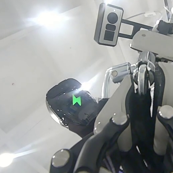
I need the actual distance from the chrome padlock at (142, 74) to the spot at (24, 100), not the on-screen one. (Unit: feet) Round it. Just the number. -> 12
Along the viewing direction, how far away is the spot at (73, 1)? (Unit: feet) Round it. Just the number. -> 12
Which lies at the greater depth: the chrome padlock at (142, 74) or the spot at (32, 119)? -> spot at (32, 119)
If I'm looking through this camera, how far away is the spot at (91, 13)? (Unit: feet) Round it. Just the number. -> 13
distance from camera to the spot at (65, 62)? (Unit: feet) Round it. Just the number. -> 13
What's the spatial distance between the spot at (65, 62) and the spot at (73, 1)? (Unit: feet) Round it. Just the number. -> 5
